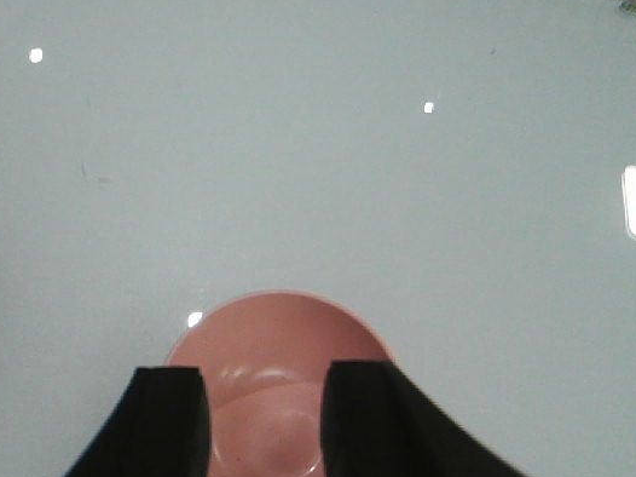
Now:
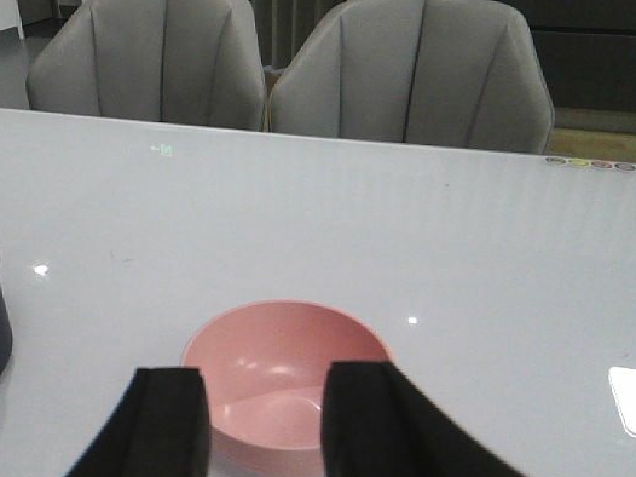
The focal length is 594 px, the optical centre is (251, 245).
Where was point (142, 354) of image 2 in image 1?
[116, 325]
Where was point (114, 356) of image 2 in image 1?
[85, 329]
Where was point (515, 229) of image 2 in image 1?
[565, 127]
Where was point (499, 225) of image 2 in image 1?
[546, 121]
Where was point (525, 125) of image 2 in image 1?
out of view
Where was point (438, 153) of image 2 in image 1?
out of view
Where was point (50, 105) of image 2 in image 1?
out of view
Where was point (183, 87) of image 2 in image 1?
out of view
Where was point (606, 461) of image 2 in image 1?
out of view
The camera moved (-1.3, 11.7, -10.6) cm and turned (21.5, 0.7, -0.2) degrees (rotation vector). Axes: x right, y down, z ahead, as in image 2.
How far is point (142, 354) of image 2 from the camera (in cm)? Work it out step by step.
In image 1: (116, 325)
Lens distortion: small
Corrected for the turn = (116, 325) rotated by (-21.5, -0.7, 0.2) degrees = (89, 577)
Disparity in y = 577 - 354 = 223 px
Pixels from centre = 577 - 245 = 332 px
Depth = (focal length * move down - pixels from centre * move ahead) / disparity = (594 * 11.7 - 332 * (-10.6)) / 223 = (6949.8 - (-3519.2)) / 223 = 10469 / 223 = 46.9 cm
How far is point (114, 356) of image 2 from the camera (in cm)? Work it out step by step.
In image 1: (85, 329)
Lens distortion: small
Corrected for the turn = (85, 329) rotated by (-21.5, -0.7, 0.2) degrees = (53, 582)
Disparity in y = 582 - 356 = 226 px
Pixels from centre = 582 - 245 = 337 px
Depth = (focal length * move down - pixels from centre * move ahead) / disparity = (594 * 11.7 - 337 * (-10.6)) / 226 = (6949.8 - (-3572.2)) / 226 = 10522 / 226 = 46.6 cm
